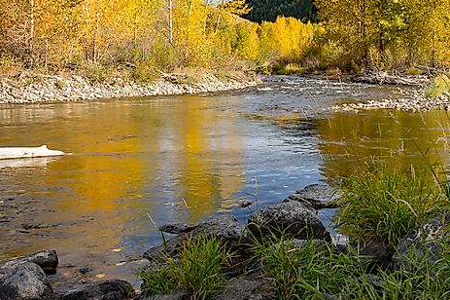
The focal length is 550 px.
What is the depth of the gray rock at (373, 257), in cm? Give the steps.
Edges: (358, 254), (392, 254)
Physical span ≈ 29.9 cm
Span in pixels = 392 − 358 = 34 px
Depth = focal length × physical span ÷ span in pixels = 550 × 29.9 ÷ 34 = 483.7 cm
